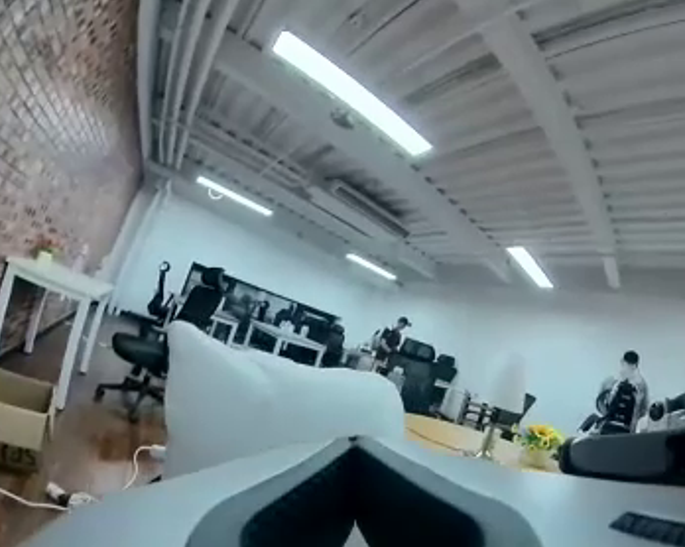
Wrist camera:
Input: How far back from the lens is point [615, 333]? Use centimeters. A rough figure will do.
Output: 308
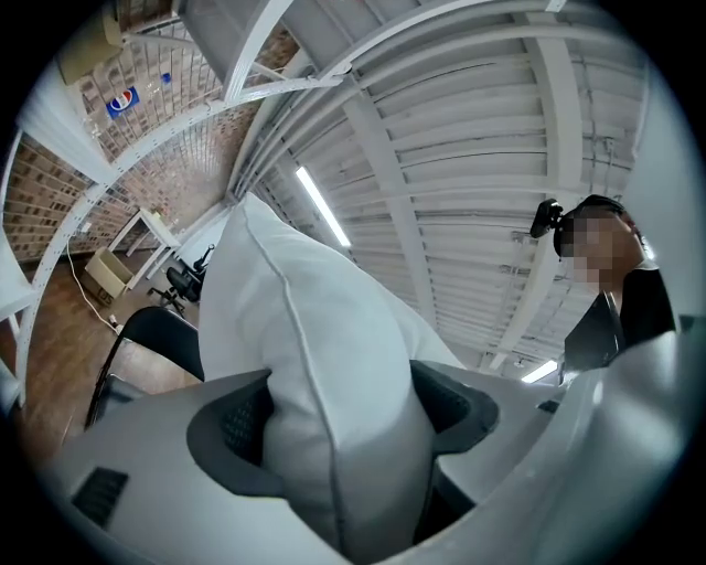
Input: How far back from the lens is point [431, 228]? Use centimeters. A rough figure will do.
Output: 201
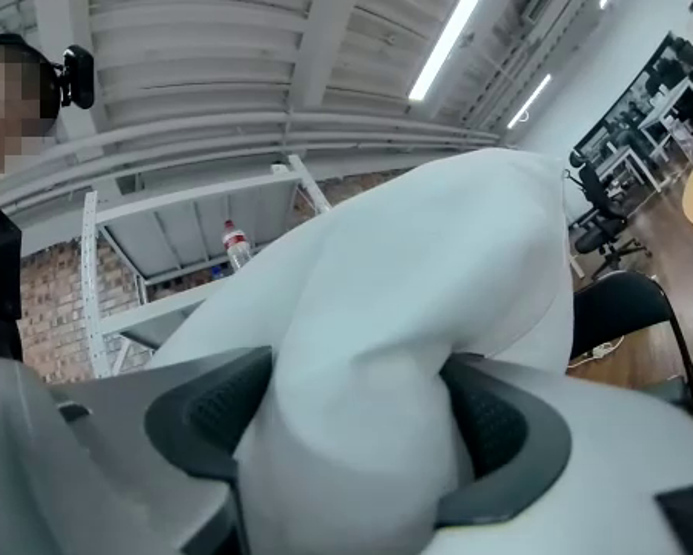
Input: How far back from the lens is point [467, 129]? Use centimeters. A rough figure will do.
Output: 300
